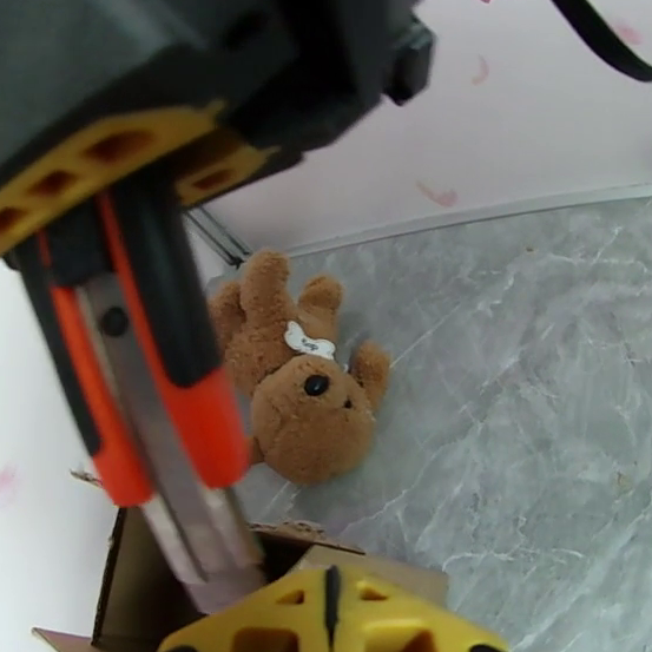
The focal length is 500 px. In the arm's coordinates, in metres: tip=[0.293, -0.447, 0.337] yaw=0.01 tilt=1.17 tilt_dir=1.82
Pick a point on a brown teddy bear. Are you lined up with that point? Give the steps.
Brown teddy bear: pixel (308, 383)
Going straight down, the gripper lands at: (540, 611)
Offset right in the image ~ -0.145 m
Offset up in the image ~ 0.198 m
Image right, in the arm's axes = (cos(yaw), sin(yaw)) = (cos(0.01), sin(0.01)) = (1.000, 0.010)
Image up, in the arm's axes = (-sin(yaw), cos(yaw)) = (-0.010, 1.000)
Move = offset right * image right + offset up * image up = -0.145 * (1.000, 0.010) + 0.198 * (-0.010, 1.000) = (-0.147, 0.197) m
New position = tip + move = (0.293, -0.447) + (-0.147, 0.197) = (0.146, -0.250) m
Length of the move = sqrt((-0.147)**2 + 0.197**2) = 0.246 m
Lined up (within 0.02 m)? 0.246 >= 0.02, so no
